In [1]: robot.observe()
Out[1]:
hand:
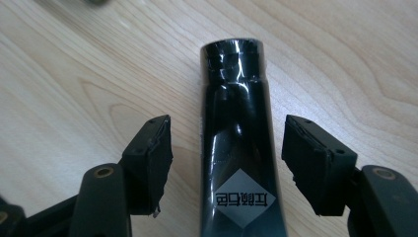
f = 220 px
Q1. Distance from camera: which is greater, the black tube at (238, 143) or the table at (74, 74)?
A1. The table

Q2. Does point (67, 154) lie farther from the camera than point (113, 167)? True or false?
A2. True

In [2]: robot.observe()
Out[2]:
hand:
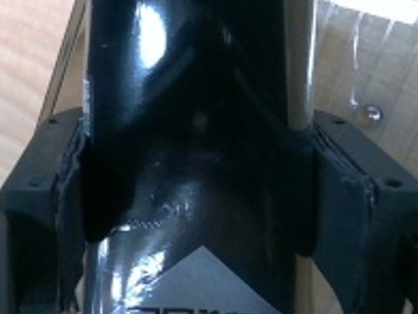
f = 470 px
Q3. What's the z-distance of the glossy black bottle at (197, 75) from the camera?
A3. Approx. 77 mm

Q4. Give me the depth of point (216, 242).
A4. Approx. 81 mm

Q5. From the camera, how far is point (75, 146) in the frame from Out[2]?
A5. Approx. 83 mm

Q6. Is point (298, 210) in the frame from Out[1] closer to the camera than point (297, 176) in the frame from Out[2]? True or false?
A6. False

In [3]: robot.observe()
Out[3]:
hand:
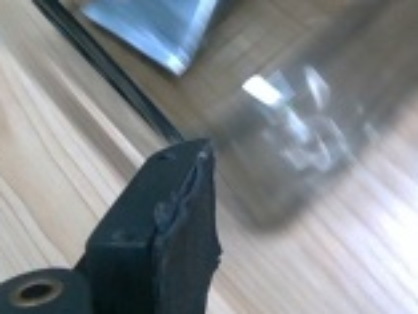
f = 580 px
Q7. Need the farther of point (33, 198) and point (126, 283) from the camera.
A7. Point (33, 198)

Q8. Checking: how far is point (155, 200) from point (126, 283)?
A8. Approx. 14 mm

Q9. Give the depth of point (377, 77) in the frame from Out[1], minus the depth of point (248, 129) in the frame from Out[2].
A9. 67 mm

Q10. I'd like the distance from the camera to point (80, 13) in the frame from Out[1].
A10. Approx. 157 mm

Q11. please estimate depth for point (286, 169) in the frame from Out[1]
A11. Approx. 146 mm

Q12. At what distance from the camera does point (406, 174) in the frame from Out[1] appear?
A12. Approx. 142 mm

